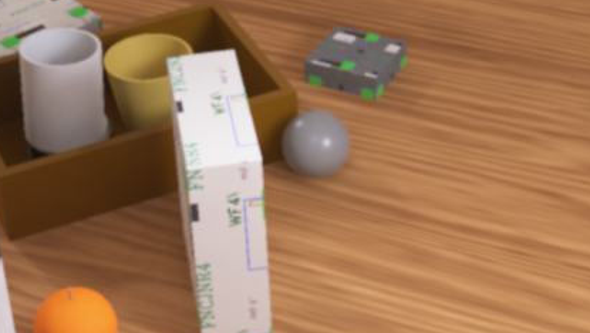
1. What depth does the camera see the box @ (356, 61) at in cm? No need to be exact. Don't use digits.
one hundred sixty-five centimetres
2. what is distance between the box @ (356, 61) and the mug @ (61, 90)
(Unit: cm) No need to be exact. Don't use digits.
thirty-three centimetres
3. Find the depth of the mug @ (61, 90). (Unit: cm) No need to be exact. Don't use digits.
one hundred forty-eight centimetres
